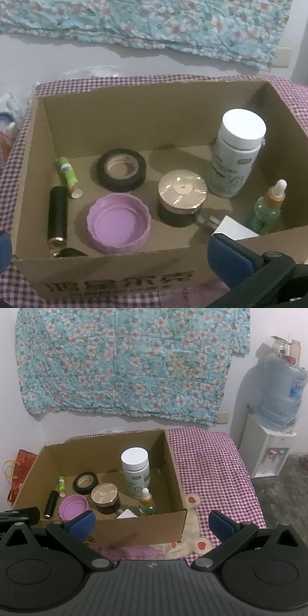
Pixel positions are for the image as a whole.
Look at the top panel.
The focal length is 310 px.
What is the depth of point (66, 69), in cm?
105.8
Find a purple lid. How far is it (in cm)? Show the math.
Location: (118, 223)
Edge pixels: (86, 223), (151, 223)
Apparent size = 151 − 86 = 65 px
Actual size ≈ 7.3 cm
Depth = focal length × actual size ÷ apparent size = 310 × 7.3 ÷ 65 = 34.8 cm
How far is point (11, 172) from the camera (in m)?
0.428
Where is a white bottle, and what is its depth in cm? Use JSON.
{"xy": [237, 155], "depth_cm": 31.7}
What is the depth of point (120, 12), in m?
0.874
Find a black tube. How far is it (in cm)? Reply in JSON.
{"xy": [57, 217], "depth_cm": 35.4}
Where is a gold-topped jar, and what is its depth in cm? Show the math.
Location: (182, 192)
Edge pixels: (182, 169), (182, 227)
Apparent size = 227 − 169 = 58 px
Actual size ≈ 6.7 cm
Depth = focal length × actual size ÷ apparent size = 310 × 6.7 ÷ 58 = 35.8 cm
